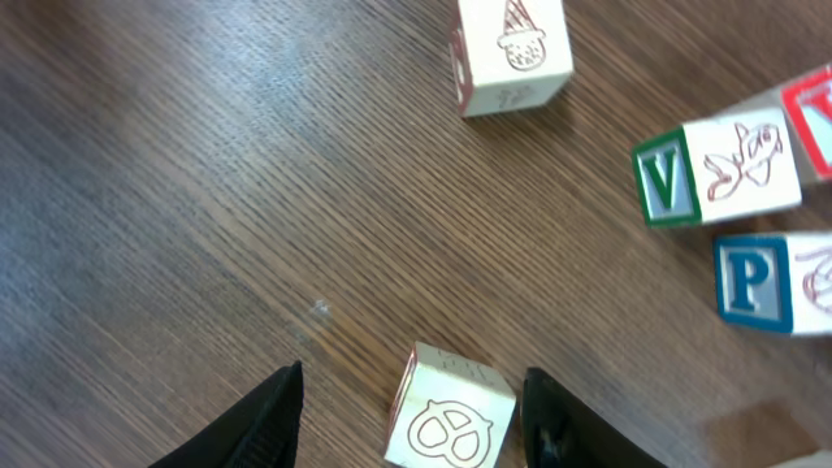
1. With x increasing rightward, is the step dx from the image centre to the blue-lettered cube at [772, 265] positive?
yes
2. To approach the butterfly cube at [715, 169] from the side facing the ball-picture cube at [510, 38], do I come in from the right or left, in the camera view?
left
3. In a NumPy image array indexed as img[row, col] with row 0 at the top, is the row index of the butterfly cube at [715, 169] larger than that of the blue-lettered cube at [772, 265]?
no
4. Which way, left or right, should the view swing so the shot moves off the butterfly cube at [715, 169] and onto the ball-picture cube at [510, 38]?
left
5. With y measured upward from the image's bottom edge, is the y of the ball-picture cube at [510, 38] greater than the y of the blue-lettered cube at [772, 265]?
yes
